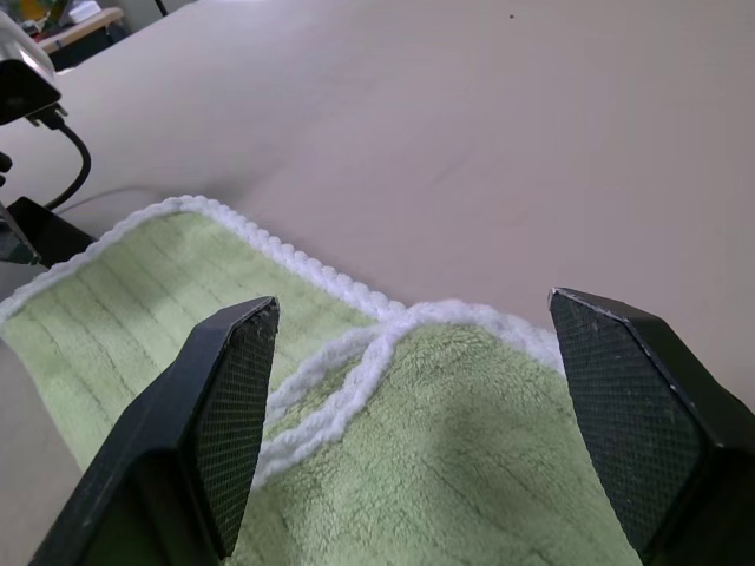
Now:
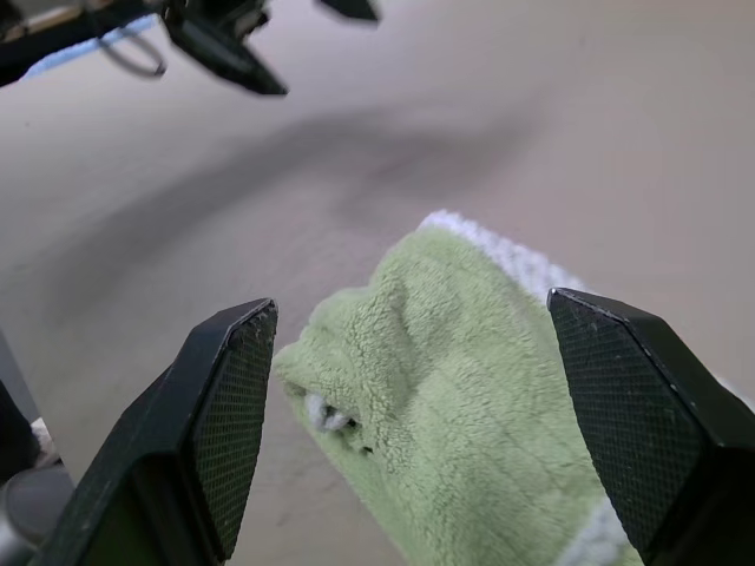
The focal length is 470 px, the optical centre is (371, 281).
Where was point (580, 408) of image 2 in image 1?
on the gripper
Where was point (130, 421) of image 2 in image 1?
on the gripper
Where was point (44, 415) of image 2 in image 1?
out of view
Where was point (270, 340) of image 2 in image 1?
on the gripper
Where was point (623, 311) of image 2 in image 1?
on the gripper
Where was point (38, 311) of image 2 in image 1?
out of view
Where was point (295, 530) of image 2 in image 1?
out of view
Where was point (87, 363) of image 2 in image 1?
out of view
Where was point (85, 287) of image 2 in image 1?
out of view
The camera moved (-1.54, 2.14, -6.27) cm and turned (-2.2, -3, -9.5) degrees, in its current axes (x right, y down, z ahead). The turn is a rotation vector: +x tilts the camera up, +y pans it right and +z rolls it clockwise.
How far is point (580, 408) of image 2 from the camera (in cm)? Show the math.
Same point in image 1: it moves with the camera, so can't triangulate
Depth by eye ≈ 9.0 cm
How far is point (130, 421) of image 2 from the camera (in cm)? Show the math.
Same point in image 1: it moves with the camera, so can't triangulate
Depth by eye ≈ 6.2 cm
